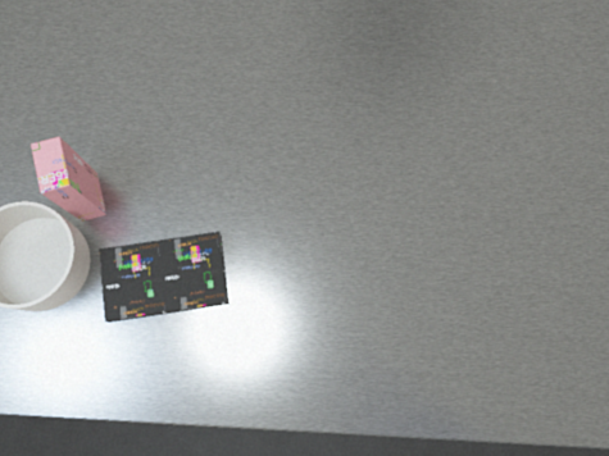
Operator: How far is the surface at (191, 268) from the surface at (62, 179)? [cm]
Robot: 20.1
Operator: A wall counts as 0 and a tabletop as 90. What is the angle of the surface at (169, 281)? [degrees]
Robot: 90
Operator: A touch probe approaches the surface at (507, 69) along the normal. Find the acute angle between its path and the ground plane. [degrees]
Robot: 90
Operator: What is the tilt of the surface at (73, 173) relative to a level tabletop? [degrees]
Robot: 90
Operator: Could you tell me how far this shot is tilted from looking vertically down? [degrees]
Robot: 13
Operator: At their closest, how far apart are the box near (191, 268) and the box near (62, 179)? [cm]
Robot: 5.1
